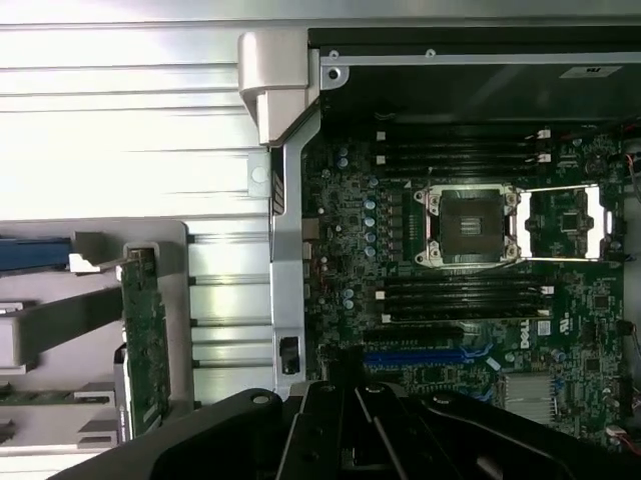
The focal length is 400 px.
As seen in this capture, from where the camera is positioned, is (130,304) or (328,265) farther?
(328,265)

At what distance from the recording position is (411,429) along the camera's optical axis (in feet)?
0.281

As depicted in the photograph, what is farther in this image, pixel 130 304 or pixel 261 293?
pixel 261 293

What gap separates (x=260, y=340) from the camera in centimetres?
37.2

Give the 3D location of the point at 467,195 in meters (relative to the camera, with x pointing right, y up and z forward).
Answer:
(0.132, 0.044, 0.353)

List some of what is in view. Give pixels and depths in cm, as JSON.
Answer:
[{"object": "gpu", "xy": [144, 340], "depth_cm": 31.1}]

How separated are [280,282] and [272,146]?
75mm

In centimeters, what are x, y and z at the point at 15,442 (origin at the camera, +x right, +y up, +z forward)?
(-28.6, -18.6, 36.8)

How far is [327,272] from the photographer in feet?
1.154

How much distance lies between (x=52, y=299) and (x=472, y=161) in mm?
406

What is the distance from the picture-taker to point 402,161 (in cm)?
34.9

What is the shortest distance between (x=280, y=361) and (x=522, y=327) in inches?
10.10

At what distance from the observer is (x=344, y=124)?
1.118 ft

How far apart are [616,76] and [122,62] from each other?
39.5 centimetres

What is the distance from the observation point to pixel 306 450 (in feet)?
0.254

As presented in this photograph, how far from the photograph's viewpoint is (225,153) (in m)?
0.366

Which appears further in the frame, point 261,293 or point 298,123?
point 261,293

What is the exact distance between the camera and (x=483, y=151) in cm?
35.1
